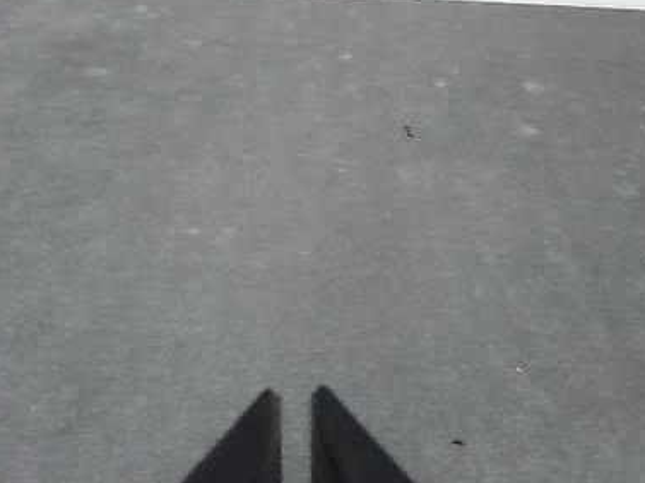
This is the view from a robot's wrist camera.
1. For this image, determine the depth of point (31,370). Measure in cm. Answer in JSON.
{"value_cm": 29.3}
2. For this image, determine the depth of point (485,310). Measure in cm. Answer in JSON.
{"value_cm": 33.9}
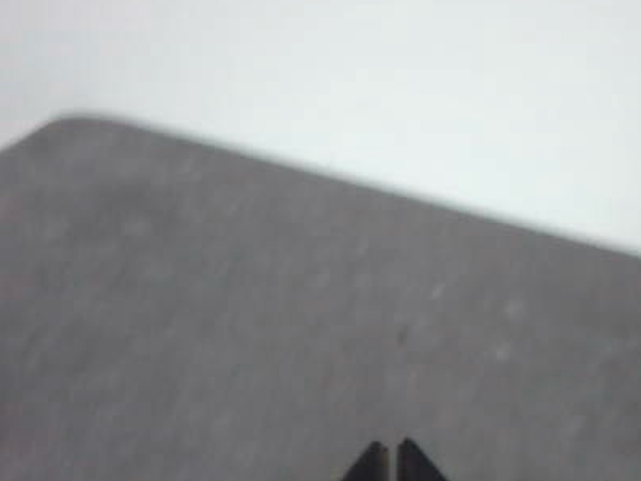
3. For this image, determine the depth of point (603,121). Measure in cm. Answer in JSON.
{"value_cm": 71.3}
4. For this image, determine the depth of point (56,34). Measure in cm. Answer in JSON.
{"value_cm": 72.9}
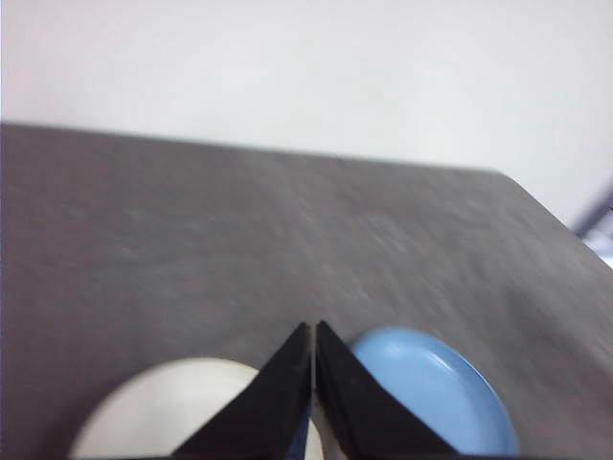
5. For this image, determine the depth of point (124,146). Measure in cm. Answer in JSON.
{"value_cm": 67.9}
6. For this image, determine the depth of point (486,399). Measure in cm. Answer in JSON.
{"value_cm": 51.7}
